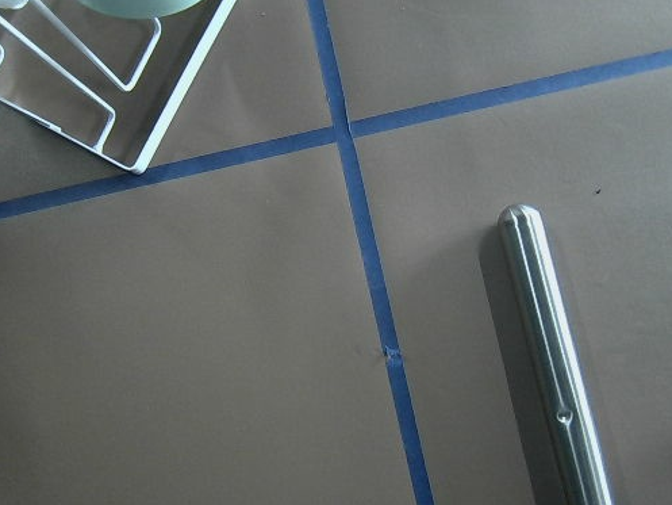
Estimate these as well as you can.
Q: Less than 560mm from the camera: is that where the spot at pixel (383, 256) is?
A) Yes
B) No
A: A
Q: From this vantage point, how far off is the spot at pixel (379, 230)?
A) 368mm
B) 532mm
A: A
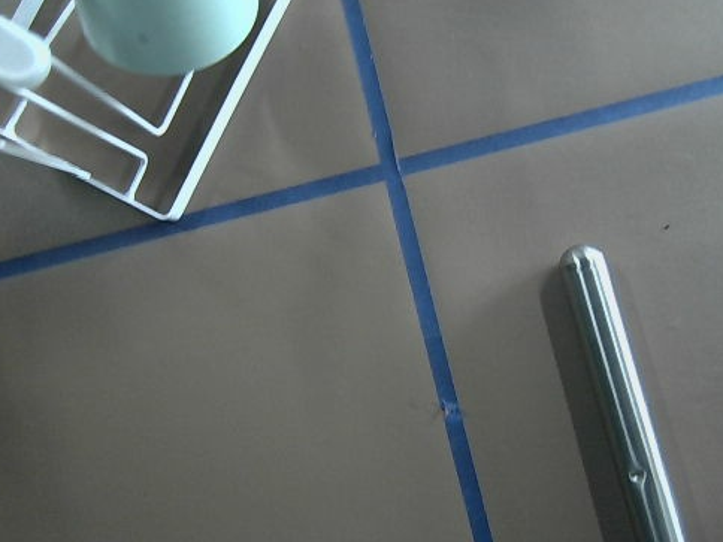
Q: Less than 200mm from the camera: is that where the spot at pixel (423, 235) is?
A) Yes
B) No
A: B
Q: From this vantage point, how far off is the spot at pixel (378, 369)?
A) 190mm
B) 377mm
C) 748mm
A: B
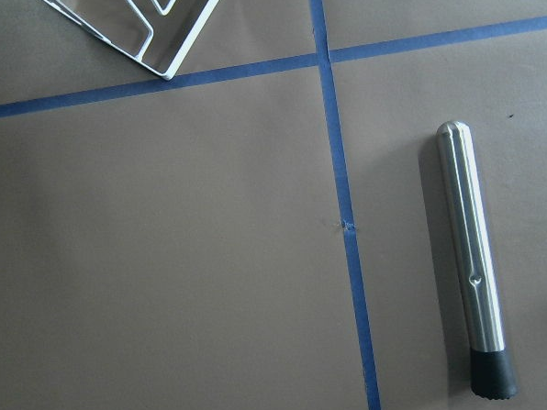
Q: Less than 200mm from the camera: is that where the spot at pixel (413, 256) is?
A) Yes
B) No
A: B
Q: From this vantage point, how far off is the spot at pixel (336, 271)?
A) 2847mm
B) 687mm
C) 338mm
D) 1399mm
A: C
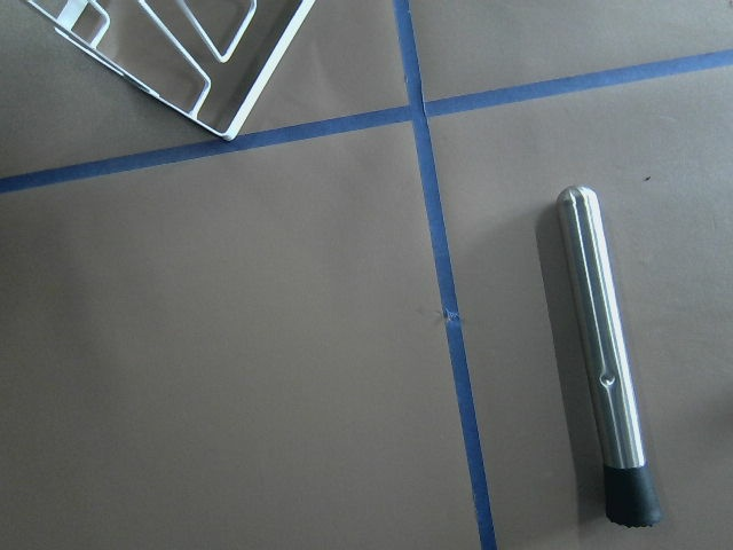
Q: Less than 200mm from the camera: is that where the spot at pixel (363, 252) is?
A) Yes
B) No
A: B
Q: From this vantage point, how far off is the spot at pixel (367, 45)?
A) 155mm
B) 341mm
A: B
